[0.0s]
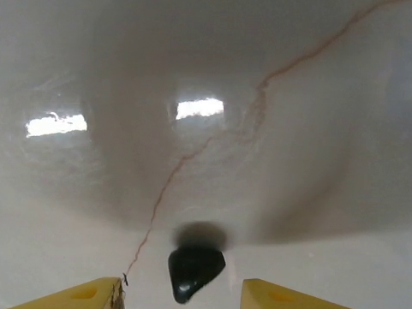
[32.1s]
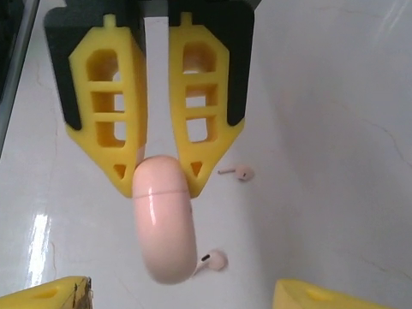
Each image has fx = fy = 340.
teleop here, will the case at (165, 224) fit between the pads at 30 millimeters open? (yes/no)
yes
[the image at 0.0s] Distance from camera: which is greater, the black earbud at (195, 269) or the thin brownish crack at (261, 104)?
The black earbud, I'd say.
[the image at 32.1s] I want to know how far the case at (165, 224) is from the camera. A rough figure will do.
Roughly 108 millimeters.
